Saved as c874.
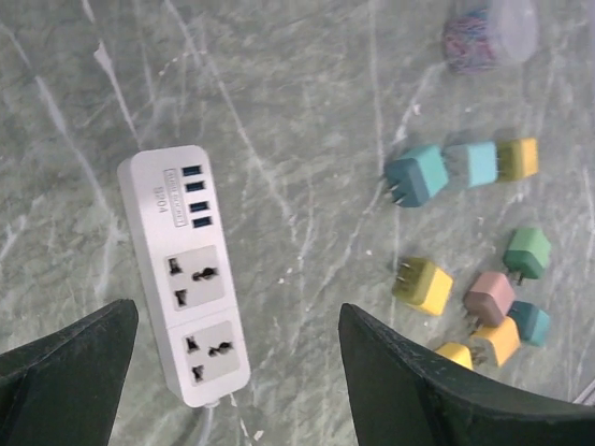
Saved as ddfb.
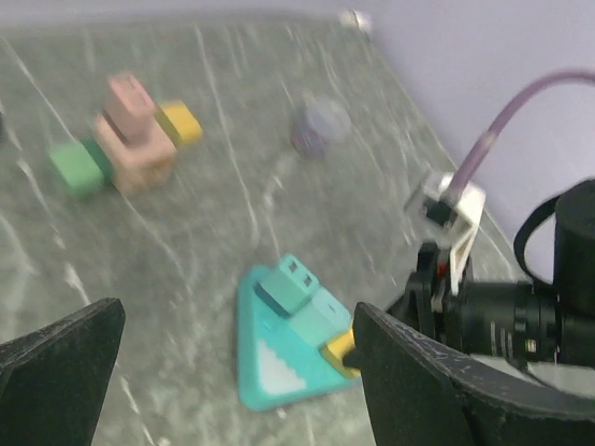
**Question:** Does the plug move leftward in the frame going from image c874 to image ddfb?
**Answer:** yes

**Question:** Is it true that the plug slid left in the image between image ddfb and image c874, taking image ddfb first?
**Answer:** no

